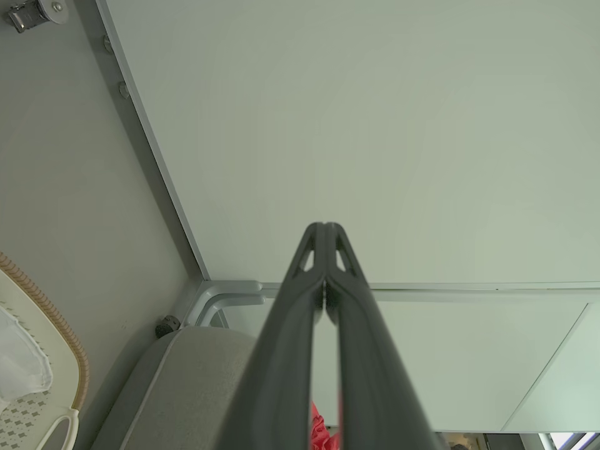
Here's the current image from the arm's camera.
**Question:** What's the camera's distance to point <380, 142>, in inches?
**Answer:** about 26.3 in

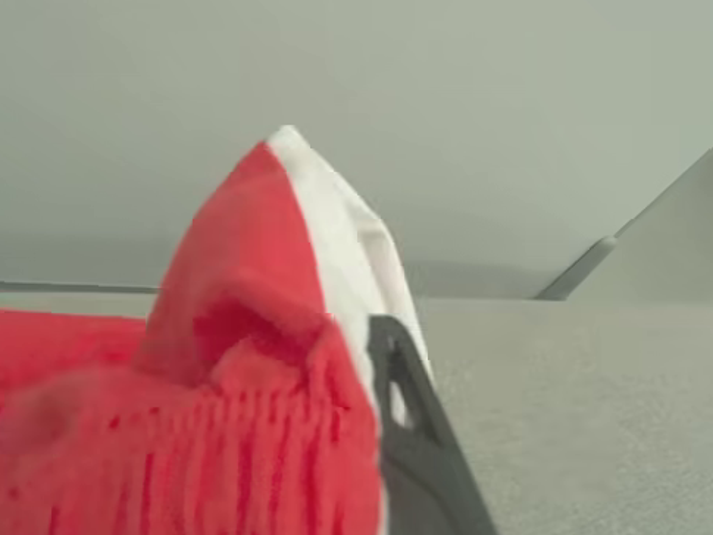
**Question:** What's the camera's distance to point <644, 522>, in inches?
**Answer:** about 15.3 in

